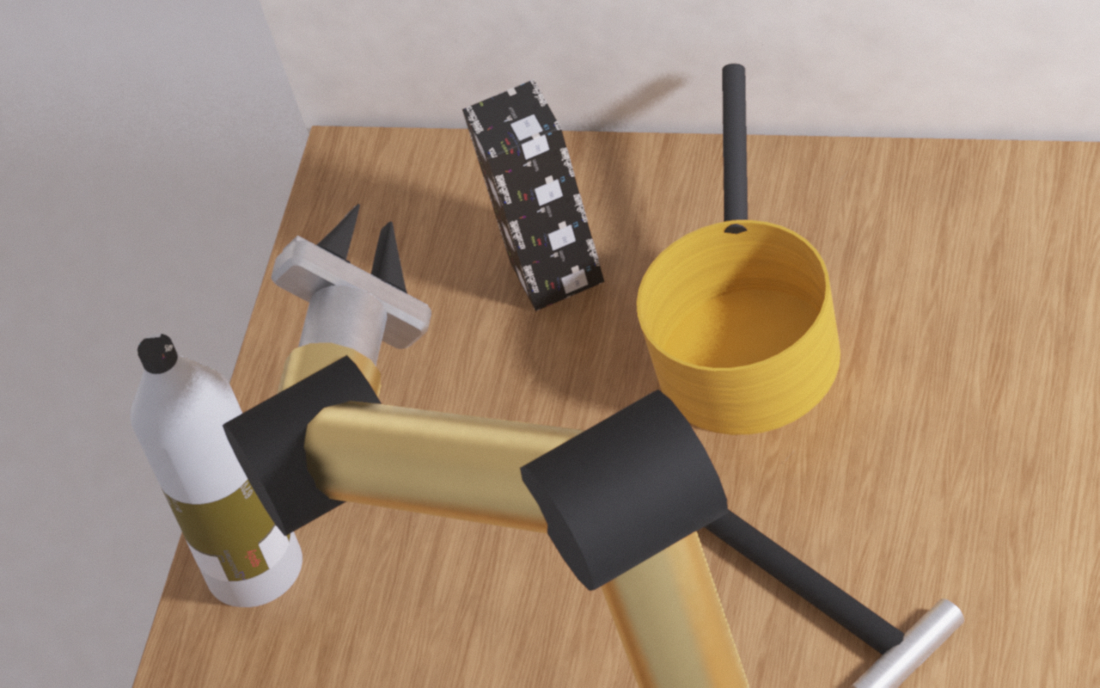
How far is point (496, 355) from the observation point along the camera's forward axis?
10.034 feet

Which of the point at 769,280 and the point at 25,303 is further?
the point at 25,303

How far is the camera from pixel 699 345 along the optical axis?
3.01 meters

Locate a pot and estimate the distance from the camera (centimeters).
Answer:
(740, 308), 303.2 centimeters

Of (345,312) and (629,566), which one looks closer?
(629,566)

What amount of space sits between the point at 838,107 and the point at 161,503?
4.418 feet

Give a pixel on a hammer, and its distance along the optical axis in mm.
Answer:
(845,606), 2782 mm

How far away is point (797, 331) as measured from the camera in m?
3.00

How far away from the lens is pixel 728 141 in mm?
3019

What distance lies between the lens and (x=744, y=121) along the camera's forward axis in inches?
119.35

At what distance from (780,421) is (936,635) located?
0.912 feet

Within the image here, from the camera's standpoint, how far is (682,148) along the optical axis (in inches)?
124.96

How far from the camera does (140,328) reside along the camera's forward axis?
171.29 inches

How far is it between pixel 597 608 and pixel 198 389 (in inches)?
15.58

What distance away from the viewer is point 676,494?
88.64 inches

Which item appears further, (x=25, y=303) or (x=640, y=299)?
(x=25, y=303)

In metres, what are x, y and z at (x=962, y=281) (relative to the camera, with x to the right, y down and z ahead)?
(0.371, -0.056, 3.007)

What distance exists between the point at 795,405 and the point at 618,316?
0.704 ft

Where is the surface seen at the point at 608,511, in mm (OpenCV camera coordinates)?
(39, 112, 2240)
